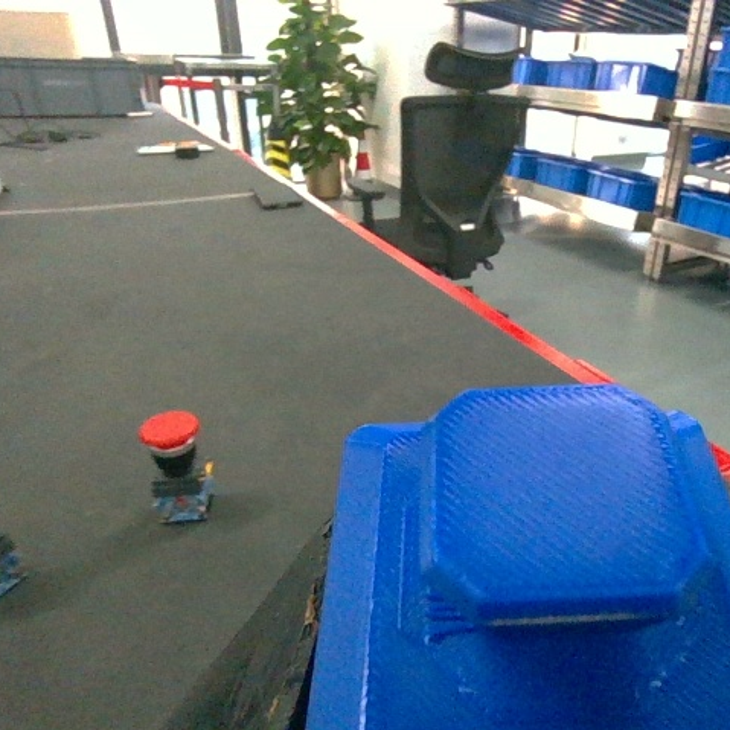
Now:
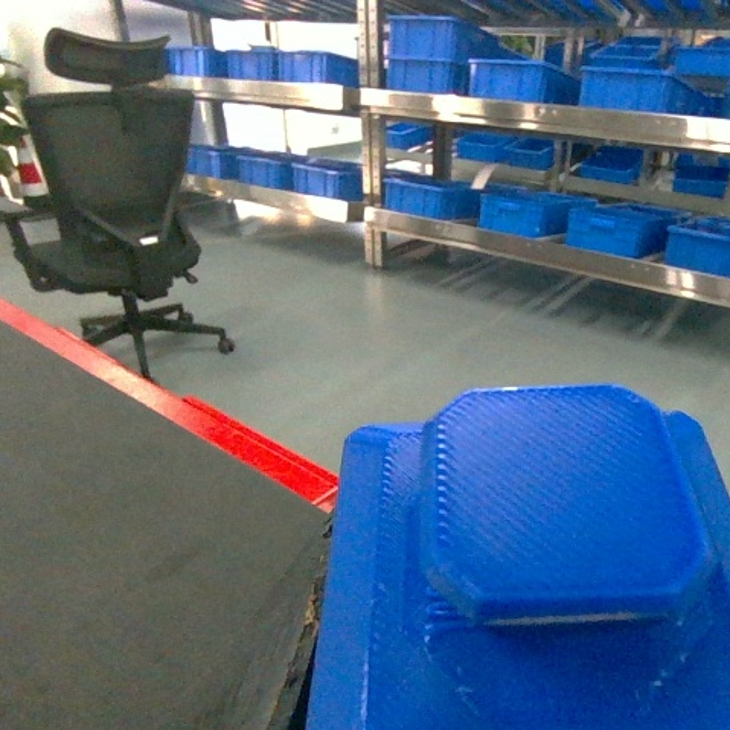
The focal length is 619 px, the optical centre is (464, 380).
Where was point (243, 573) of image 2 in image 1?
hidden
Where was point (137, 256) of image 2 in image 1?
[455, 240]
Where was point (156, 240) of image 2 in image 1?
[472, 227]
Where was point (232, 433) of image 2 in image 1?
hidden
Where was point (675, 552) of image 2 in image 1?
on the gripper
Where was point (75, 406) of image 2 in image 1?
[489, 357]
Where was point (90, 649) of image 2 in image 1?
hidden
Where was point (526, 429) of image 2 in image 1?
moved
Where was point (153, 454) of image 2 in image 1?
hidden
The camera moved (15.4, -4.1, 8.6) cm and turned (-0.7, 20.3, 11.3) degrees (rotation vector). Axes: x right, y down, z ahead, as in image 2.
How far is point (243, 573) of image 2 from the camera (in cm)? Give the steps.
In image 1: hidden, so can't triangulate
Estimated depth ≈ 41.8 cm
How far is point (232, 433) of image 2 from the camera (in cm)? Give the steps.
In image 1: hidden, so can't triangulate
Estimated depth ≈ 56.9 cm
